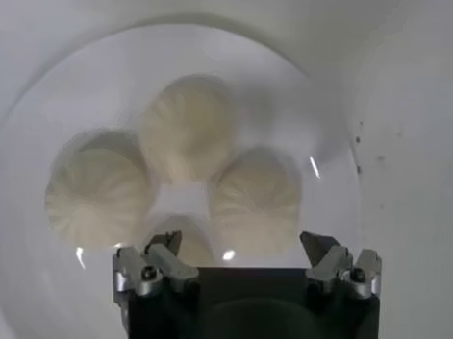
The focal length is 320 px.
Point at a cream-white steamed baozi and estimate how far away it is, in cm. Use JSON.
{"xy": [99, 191], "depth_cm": 24.7}
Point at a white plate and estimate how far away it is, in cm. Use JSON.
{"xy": [94, 91], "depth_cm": 26.3}
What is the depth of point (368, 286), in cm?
14.6
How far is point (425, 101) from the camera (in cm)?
32.6
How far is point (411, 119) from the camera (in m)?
0.324
